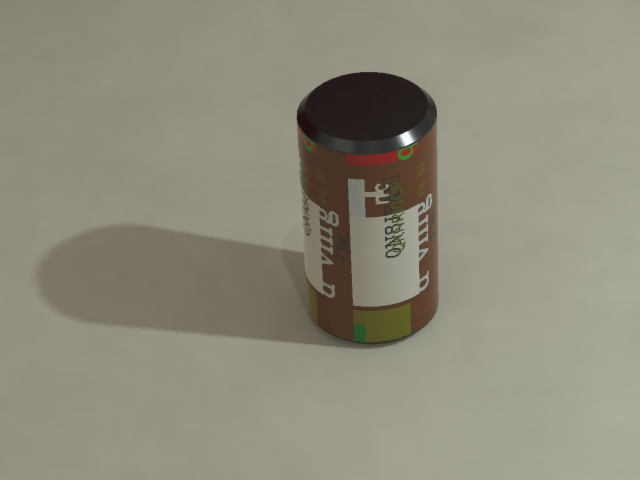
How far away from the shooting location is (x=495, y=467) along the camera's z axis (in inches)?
40.44

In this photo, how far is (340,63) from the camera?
1.30 metres

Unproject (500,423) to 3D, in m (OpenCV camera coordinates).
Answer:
(0.085, 0.086, 1.051)

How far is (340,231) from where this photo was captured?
105.6 centimetres

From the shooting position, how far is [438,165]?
1.22 metres

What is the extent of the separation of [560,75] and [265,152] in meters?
0.18

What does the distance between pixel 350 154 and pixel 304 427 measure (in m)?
0.13

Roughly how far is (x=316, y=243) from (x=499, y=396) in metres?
0.11

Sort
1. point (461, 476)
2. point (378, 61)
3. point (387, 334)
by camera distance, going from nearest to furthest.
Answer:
point (461, 476), point (387, 334), point (378, 61)

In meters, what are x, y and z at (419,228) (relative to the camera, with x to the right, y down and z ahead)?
(0.047, -0.005, 1.063)

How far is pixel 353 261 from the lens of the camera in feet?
3.49

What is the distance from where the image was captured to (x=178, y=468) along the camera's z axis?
40.76 inches

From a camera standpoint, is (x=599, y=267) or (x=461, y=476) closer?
(x=461, y=476)

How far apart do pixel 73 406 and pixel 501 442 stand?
8.10 inches

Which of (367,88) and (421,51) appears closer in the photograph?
(367,88)

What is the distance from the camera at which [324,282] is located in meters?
1.08

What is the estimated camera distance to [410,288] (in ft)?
3.54
